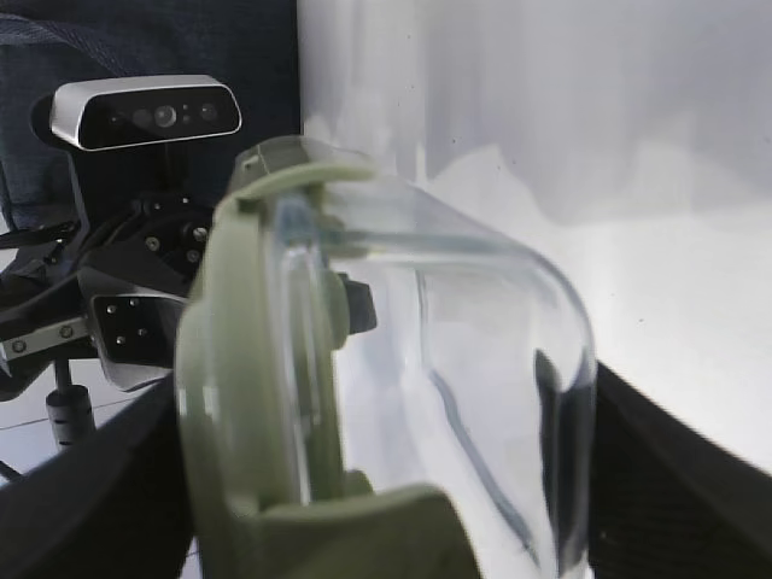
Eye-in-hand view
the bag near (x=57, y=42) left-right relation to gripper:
left
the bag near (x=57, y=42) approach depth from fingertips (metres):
0.288
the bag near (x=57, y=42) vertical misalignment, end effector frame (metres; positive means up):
0.048
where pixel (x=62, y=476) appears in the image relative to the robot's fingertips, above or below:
below
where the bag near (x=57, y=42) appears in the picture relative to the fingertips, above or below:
above
